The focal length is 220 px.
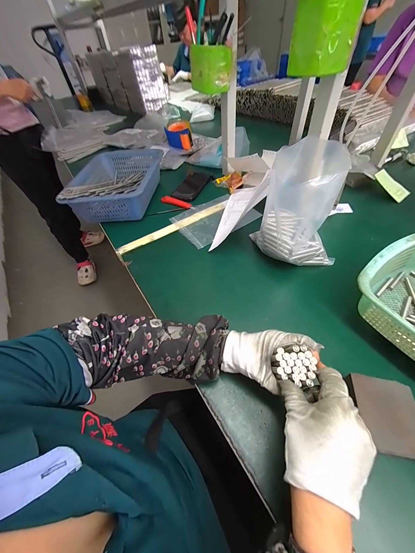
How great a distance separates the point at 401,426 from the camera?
0.833 feet

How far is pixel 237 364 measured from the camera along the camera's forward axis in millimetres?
290

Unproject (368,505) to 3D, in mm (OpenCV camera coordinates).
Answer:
(177, 252, 243)

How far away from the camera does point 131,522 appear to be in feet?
0.64

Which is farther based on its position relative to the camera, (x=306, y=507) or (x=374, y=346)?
(x=374, y=346)

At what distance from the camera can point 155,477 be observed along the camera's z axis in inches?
10.93

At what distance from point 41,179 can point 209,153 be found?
1.21 m

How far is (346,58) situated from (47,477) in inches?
23.85

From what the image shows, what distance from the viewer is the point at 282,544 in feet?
0.60

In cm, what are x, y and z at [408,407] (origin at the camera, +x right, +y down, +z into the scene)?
(24.1, 15.7, 26.4)

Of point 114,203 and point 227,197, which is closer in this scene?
point 114,203

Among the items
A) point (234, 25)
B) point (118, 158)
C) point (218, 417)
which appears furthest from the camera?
point (118, 158)

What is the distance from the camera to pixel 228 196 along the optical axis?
0.66 meters

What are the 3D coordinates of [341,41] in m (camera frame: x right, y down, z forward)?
(0.191, -0.336, 0.314)

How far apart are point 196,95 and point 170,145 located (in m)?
1.18

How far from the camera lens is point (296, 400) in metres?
0.23

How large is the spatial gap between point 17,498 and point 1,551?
0.02 meters

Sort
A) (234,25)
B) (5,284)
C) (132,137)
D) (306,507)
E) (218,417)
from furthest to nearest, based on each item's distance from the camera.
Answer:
1. (5,284)
2. (132,137)
3. (234,25)
4. (218,417)
5. (306,507)

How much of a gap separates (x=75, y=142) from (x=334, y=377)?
1.53 meters

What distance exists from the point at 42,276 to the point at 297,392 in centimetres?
206.8

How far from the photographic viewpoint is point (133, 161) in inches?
30.27

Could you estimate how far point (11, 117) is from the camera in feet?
3.60

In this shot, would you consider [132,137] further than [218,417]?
Yes
